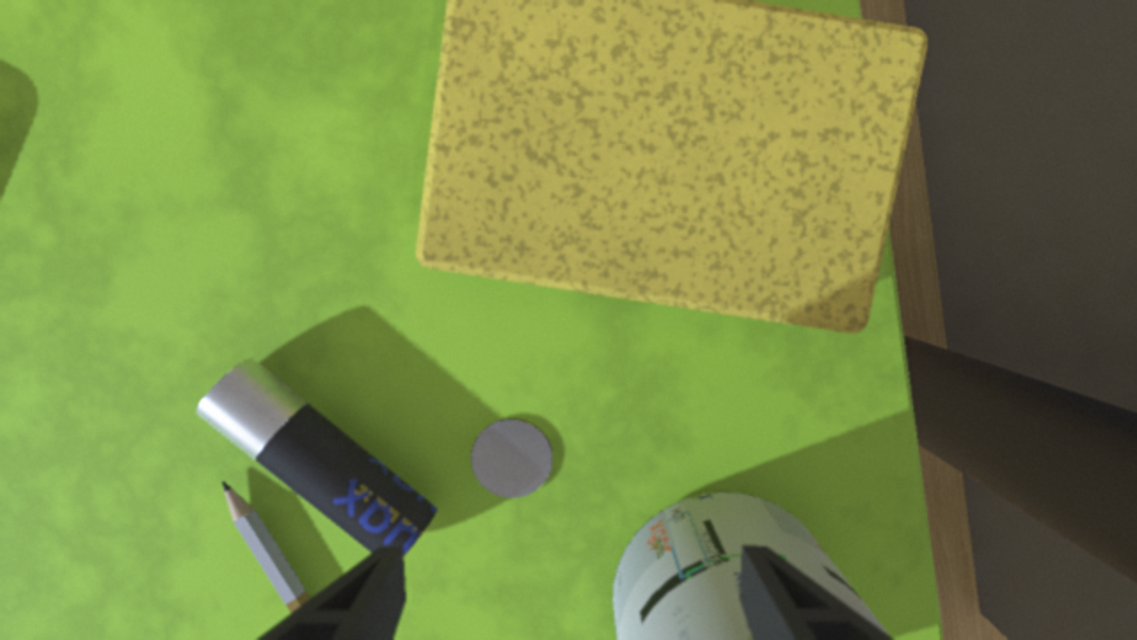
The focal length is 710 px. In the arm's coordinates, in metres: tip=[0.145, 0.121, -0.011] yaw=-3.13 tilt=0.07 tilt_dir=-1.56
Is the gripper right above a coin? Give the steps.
Coin: pixel (512, 457)
Going straight down, the gripper lands at: (572, 444)
Gap right in the picture: about -0.018 m
Gap up in the picture: about -0.003 m
Picture right, in the arm's axes = (cos(yaw), sin(yaw)) = (cos(-3.13), sin(-3.13)) = (-1.000, -0.012)
Picture up, in the arm's axes = (-sin(yaw), cos(yaw)) = (0.012, -1.000)
Move = gap right * picture right + gap up * picture up = -0.018 * (-1.000, -0.012) + (-0.003) * (0.012, -1.000) = (0.018, 0.003) m
Goal = tip + move = (0.145, 0.121) + (0.018, 0.003) = (0.163, 0.124) m
Length of the move = sqrt(0.018^2 + 0.003^2) = 0.018 m
Lined up (within 0.02 m)? 0.018 < 0.02, so yes
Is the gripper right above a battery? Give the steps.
Battery: pixel (315, 457)
Going straight down, the gripper lands at: (572, 444)
Gap right in the picture: about -0.071 m
Gap up in the picture: about 0.003 m
Picture right, in the arm's axes = (cos(yaw), sin(yaw)) = (cos(-3.13), sin(-3.13)) = (-1.000, -0.012)
Picture up, in the arm's axes = (-sin(yaw), cos(yaw)) = (0.012, -1.000)
Move = gap right * picture right + gap up * picture up = -0.071 * (-1.000, -0.012) + 0.003 * (0.012, -1.000) = (0.071, -0.002) m
Goal = tip + move = (0.145, 0.121) + (0.071, -0.002) = (0.216, 0.119) m
Length of the move = sqrt(0.071^2 + (-0.002)^2) = 0.071 m
Lined up (within 0.02 m)? 0.071 >= 0.02, so no
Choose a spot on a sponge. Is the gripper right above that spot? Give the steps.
Sponge: pixel (670, 152)
Going straight down, the gripper lands at: (572, 444)
Gap right in the picture: about 0.023 m
Gap up in the picture: about 0.083 m
Picture right, in the arm's axes = (cos(yaw), sin(yaw)) = (cos(-3.13), sin(-3.13)) = (-1.000, -0.012)
Picture up, in the arm's axes = (-sin(yaw), cos(yaw)) = (0.012, -1.000)
Move = gap right * picture right + gap up * picture up = 0.023 * (-1.000, -0.012) + 0.083 * (0.012, -1.000) = (-0.022, -0.083) m
Goal = tip + move = (0.145, 0.121) + (-0.022, -0.083) = (0.123, 0.038) m
Length of the move = sqrt((-0.022)^2 + (-0.083)^2) = 0.086 m
Lined up (within 0.02 m)? 0.086 >= 0.02, so no
